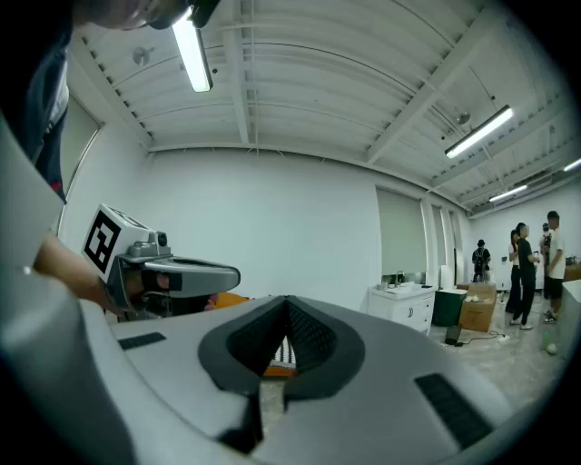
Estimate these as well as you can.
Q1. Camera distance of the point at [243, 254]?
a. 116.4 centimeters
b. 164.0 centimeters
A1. b

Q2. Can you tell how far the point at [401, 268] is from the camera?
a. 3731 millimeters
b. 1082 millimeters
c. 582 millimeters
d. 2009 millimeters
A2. d

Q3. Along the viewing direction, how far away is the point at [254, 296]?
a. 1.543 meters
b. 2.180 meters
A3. a

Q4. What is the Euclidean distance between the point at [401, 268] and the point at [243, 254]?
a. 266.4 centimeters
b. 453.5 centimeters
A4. a

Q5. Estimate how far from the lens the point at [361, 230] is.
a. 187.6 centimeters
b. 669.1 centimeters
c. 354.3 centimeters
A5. a

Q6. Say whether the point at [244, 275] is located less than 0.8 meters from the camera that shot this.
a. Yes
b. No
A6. b

